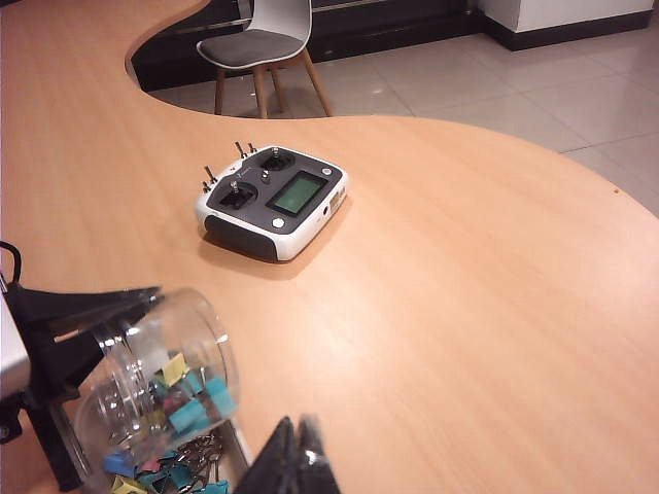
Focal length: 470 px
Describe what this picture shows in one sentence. A robot gripper tips a clear container of colorful binder clips over a wooden table that also has a white and grey remote controller on it, with a chair behind.
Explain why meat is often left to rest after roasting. Resting lets the juices settle back into the meat, so less runs out when it is cut.
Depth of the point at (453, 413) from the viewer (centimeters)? 40.4 cm
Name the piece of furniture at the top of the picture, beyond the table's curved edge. A chair with wooden legs
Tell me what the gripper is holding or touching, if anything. It is holding a clear, see-through container with colorful binder clips inside.
